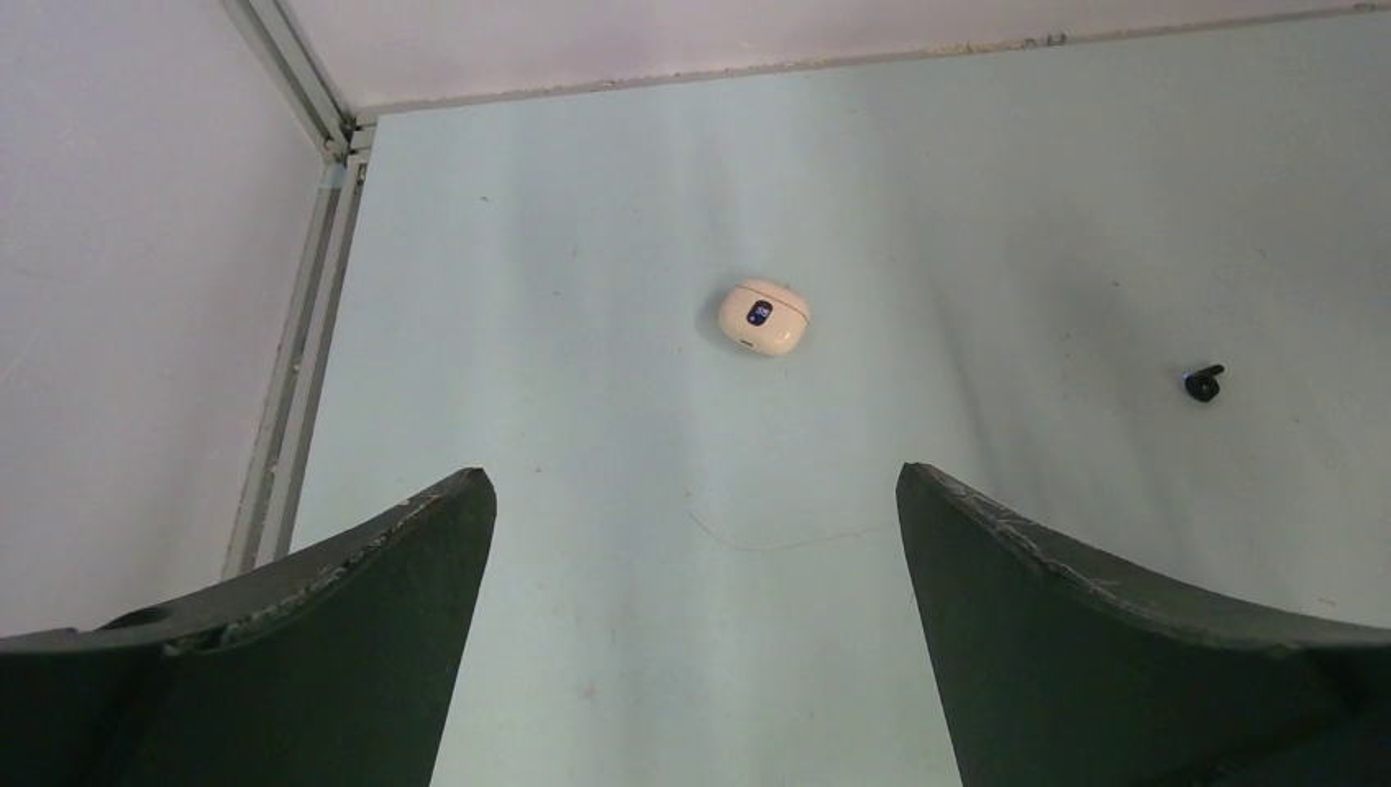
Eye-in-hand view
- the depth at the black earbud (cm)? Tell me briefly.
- Looks like 41.2 cm.
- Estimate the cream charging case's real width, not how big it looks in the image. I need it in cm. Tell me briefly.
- 5.1 cm, roughly.
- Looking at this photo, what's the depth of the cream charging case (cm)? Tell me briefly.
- Around 43.6 cm.
